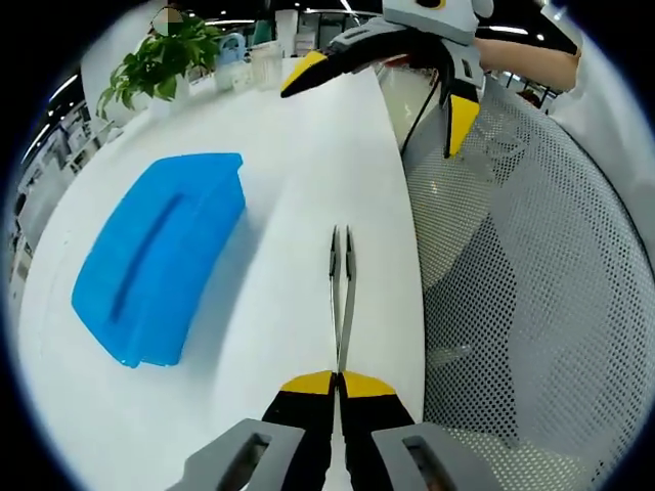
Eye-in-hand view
pixel of the white table: (297,183)
real distance the spot at pixel (192,122) to the blue rectangular container near (160,256): 367 mm
the spot at pixel (506,331) depth estimate: 116 mm
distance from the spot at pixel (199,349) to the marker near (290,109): not in the image
